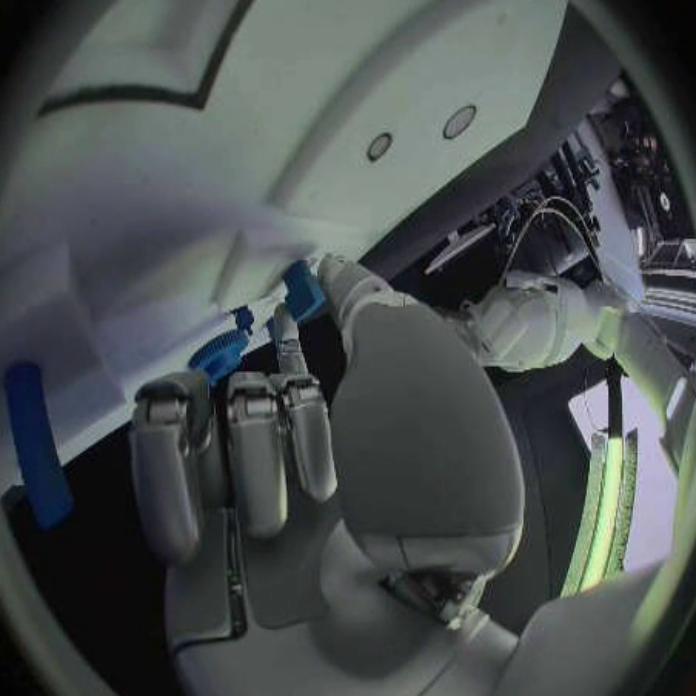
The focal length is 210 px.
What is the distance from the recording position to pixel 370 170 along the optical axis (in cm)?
8.1

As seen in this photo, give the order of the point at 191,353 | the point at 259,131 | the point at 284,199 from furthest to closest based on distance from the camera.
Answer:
the point at 191,353, the point at 284,199, the point at 259,131

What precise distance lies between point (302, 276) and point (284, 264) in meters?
0.01

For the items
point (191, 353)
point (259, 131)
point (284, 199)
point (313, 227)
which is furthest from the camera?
point (191, 353)

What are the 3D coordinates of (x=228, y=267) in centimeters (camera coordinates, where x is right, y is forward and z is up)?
(-5.8, 8.8, 3.2)

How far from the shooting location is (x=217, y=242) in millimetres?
72

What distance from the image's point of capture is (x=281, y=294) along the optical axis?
16.9cm

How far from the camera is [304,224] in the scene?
0.315 feet

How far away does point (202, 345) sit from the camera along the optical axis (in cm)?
14.5

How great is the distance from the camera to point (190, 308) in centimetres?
9.3

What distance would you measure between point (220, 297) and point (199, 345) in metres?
0.07

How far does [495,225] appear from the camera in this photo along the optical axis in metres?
1.07

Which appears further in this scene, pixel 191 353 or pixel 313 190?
pixel 191 353

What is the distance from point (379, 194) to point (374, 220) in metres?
0.03

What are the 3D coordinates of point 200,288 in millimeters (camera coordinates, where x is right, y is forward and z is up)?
(-74, 87, 24)

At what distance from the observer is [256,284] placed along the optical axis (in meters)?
0.11

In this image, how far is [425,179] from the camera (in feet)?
0.41

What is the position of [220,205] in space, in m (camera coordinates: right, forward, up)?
(-0.044, 0.057, 0.040)

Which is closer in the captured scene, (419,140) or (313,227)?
(419,140)

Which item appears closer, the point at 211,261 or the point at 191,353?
the point at 211,261

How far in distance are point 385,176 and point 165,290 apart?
114 millimetres

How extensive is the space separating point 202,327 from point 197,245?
0.242ft

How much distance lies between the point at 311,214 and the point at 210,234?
45 mm
